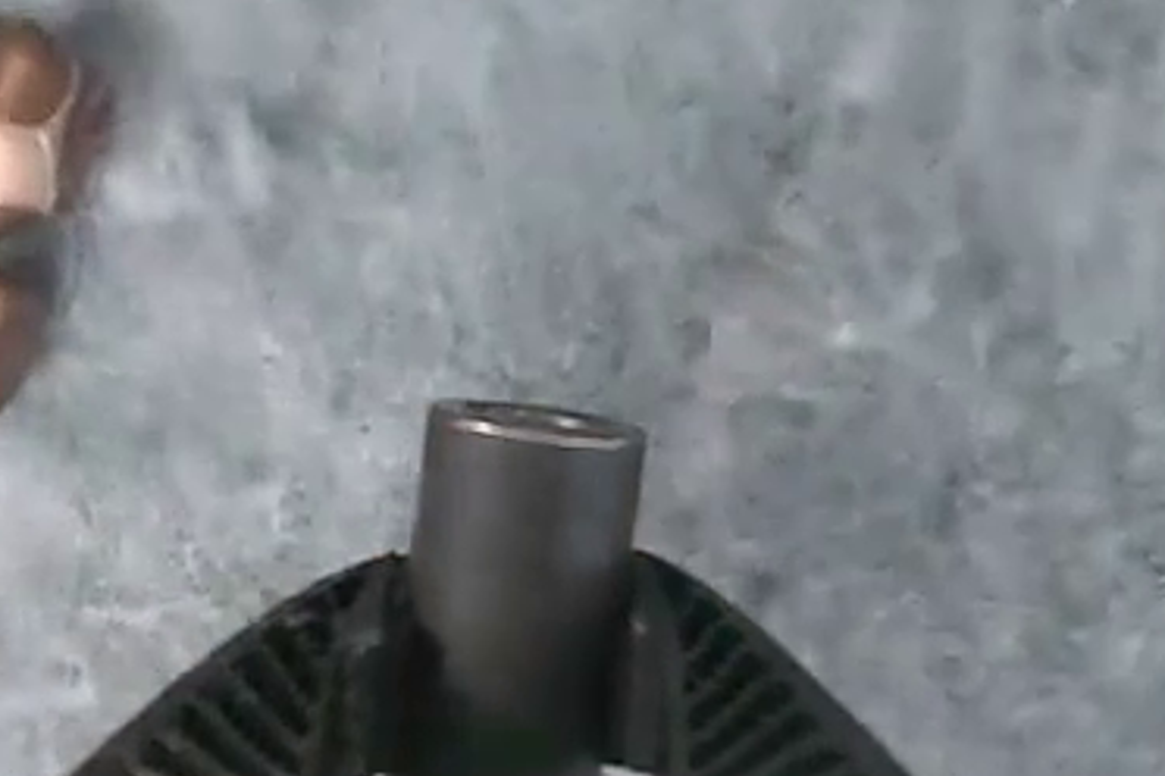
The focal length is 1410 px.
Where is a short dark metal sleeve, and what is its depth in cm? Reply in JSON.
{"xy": [530, 489], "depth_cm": 11.1}
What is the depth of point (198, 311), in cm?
14.5
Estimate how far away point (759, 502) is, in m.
0.148
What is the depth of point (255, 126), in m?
0.143
